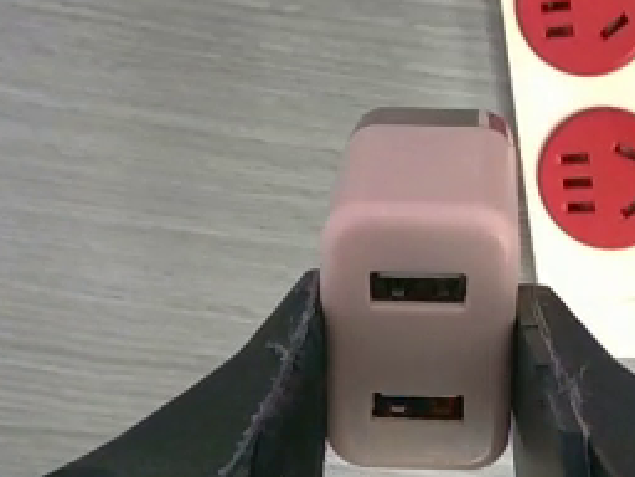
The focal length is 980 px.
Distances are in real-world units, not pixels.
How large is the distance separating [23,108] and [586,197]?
0.158 metres

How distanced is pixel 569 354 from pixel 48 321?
0.215 m

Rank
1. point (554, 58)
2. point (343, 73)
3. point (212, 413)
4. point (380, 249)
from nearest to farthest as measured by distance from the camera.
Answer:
point (212, 413)
point (380, 249)
point (554, 58)
point (343, 73)

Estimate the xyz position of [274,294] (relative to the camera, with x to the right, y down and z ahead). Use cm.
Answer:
(-1.2, 1.6, 29.0)

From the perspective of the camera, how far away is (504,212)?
12.4 centimetres

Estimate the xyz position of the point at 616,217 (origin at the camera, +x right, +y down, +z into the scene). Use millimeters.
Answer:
(76, -5, 241)

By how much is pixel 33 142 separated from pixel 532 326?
19.9 centimetres

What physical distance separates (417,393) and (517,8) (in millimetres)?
135

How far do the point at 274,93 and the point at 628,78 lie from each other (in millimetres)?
100

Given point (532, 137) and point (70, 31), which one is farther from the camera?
point (70, 31)

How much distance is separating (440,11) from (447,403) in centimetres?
16.3

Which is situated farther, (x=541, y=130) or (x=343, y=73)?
(x=343, y=73)

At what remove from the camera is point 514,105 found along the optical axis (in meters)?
0.272

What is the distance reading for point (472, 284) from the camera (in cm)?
12.5

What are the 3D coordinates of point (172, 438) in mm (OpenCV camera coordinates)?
(-12, 17, 87)

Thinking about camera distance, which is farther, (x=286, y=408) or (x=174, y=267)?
(x=174, y=267)

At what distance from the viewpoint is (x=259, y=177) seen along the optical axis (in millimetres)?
283

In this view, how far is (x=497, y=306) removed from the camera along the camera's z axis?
0.413 feet

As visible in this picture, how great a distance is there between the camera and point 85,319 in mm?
295

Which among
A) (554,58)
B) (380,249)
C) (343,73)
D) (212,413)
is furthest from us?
(343,73)

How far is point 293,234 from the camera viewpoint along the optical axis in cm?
28.5

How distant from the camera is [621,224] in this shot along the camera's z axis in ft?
0.790

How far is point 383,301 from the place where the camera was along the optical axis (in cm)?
12.9
